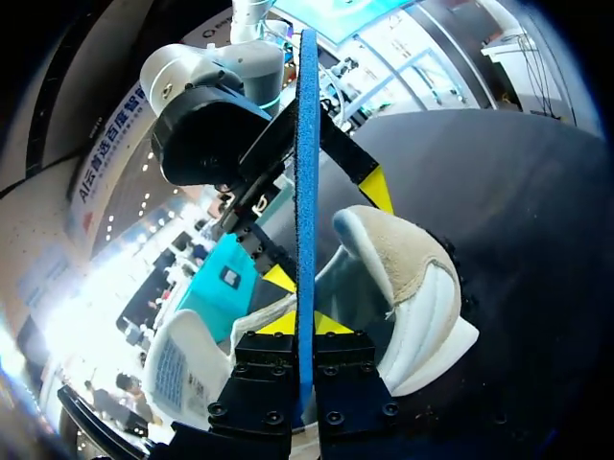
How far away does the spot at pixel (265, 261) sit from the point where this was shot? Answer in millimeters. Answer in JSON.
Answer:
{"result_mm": 165}
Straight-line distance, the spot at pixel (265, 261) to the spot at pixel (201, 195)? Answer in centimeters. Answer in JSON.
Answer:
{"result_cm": 588.3}
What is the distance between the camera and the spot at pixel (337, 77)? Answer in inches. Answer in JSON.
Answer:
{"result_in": 88.1}
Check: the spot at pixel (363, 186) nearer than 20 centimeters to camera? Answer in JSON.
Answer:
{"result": true}
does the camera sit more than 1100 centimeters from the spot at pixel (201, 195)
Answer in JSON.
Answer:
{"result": false}
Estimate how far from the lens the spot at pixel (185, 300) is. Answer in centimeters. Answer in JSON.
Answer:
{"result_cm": 37.1}
